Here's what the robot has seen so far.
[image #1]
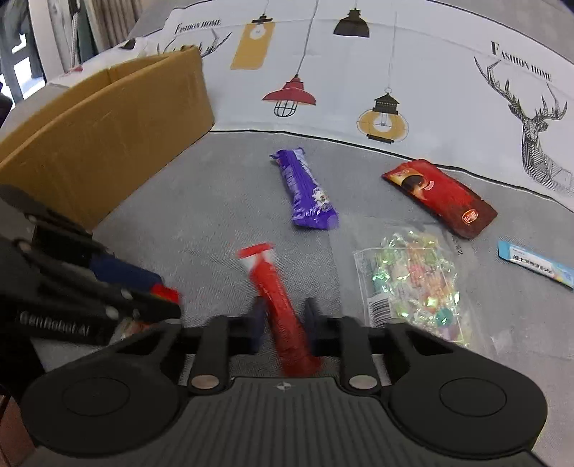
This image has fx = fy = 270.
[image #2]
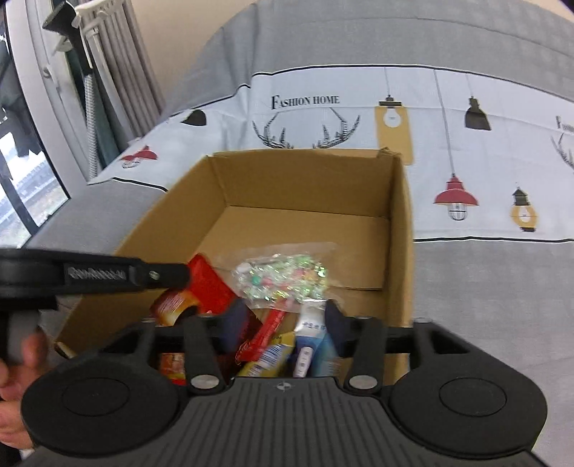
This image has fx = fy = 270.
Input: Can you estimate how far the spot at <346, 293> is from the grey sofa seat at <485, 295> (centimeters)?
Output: 18.7 centimetres
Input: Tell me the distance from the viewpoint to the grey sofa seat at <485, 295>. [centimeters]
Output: 26.8 centimetres
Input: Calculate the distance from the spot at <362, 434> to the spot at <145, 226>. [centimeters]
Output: 31.9 centimetres
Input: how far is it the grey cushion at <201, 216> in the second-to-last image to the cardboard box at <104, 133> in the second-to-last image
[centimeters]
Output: 14.7 centimetres
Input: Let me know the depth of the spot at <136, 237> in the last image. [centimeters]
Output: 28.1 centimetres
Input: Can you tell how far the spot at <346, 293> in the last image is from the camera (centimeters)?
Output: 29.1 centimetres
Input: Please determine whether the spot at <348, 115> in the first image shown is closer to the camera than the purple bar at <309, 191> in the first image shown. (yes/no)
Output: No
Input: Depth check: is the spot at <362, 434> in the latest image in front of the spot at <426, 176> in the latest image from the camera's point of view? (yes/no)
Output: Yes
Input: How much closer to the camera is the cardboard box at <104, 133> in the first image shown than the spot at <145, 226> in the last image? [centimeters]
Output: 7.6 centimetres
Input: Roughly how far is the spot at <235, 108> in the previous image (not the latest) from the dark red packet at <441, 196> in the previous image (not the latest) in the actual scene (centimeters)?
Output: 31.4 centimetres
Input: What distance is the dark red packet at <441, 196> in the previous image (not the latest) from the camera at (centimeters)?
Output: 22.5 centimetres
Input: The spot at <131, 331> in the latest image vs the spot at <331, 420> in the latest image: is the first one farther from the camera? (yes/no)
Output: Yes
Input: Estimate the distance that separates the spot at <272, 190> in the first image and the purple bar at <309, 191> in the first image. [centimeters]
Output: 4.8 centimetres
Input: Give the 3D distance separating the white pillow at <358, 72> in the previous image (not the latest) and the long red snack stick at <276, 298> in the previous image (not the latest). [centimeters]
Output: 34.2 centimetres
